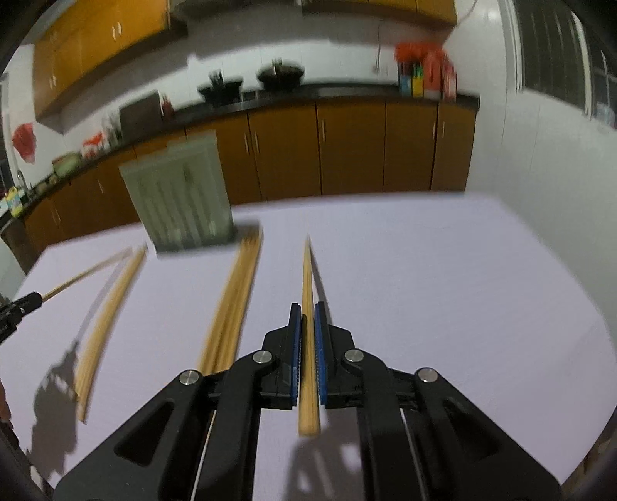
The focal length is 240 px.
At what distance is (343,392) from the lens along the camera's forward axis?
64 millimetres

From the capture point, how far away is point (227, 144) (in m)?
1.212

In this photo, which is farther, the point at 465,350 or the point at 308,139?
the point at 308,139

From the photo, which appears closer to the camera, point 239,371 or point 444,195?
point 239,371

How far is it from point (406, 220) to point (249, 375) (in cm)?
32.9

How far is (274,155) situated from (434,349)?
1.325 meters

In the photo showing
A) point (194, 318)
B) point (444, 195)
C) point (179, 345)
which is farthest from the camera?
point (444, 195)

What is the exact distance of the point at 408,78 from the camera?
4.415ft

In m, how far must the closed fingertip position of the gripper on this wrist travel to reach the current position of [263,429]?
0.102

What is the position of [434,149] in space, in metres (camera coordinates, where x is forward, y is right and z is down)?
(1.339, 0.852, -0.681)

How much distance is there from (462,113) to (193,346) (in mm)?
1833

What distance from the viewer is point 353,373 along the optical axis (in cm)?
7.1

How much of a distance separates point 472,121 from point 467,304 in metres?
1.709

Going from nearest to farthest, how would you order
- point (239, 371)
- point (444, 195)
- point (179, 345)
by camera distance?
point (239, 371)
point (179, 345)
point (444, 195)

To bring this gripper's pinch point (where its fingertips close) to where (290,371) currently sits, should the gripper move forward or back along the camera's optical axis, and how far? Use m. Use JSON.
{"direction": "back", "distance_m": 0.058}

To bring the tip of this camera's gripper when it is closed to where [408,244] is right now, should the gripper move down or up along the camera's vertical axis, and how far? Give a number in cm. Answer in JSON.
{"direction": "up", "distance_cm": 4.4}

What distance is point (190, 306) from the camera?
0.772 feet

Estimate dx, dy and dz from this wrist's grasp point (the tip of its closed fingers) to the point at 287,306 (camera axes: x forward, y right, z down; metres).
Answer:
(0.101, -0.022, 0.020)

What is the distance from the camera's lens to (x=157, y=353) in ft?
0.612

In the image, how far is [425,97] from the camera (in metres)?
1.140

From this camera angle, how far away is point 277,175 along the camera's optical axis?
1374 mm

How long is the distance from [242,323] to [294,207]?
0.224m

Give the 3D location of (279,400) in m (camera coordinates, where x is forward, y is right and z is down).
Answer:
(0.062, -0.009, 0.046)

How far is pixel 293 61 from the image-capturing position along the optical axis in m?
1.360

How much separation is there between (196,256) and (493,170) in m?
1.754

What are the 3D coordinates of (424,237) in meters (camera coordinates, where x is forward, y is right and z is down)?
(0.303, 0.161, -0.018)
